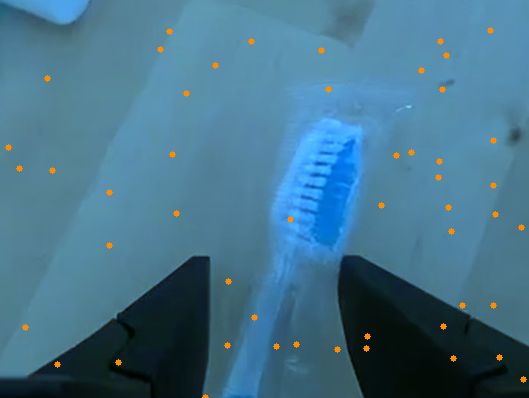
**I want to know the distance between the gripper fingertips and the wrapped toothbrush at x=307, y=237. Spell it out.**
One centimetre.

